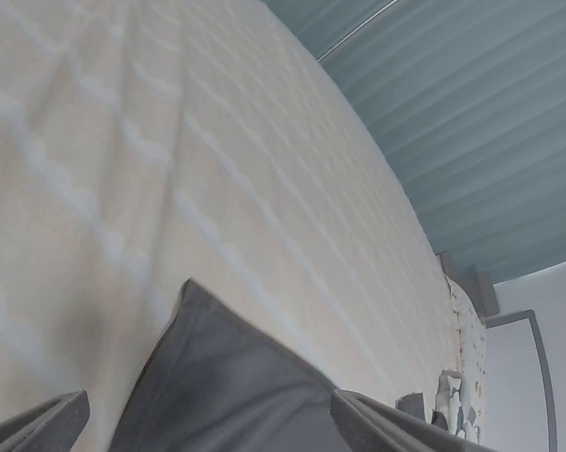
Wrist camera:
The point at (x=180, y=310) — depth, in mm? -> 152
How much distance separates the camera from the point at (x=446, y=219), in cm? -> 151
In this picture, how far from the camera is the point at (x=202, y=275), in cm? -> 18
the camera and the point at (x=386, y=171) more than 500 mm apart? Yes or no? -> yes
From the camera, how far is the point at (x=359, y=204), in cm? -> 54
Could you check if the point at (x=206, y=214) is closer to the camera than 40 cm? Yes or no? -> yes
